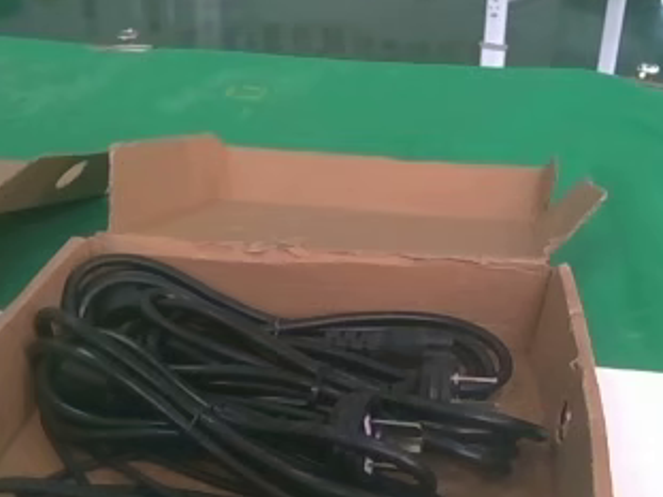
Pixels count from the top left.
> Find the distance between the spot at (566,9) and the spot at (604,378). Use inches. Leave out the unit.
150.9
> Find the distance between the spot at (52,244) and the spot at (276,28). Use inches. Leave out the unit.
125.0
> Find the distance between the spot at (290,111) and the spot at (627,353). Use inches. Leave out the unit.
17.1
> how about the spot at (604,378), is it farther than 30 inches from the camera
Nope
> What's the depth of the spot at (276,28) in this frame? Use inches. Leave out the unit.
141.1
